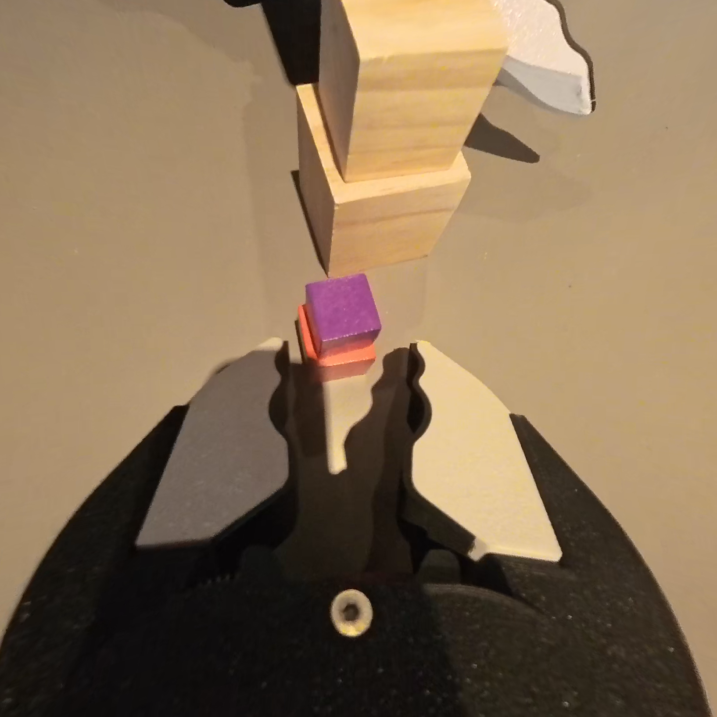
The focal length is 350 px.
- farther from camera (the small purple cube at (342, 313) vs the spot at pixel (191, 67)): spot at pixel (191, 67)
- greater camera distance (the spot at pixel (281, 500), the grey table at (110, 172)): grey table at (110, 172)
- deeper of the bigger plain wooden cube at (388, 226) and the spot at pixel (361, 43): bigger plain wooden cube at (388, 226)
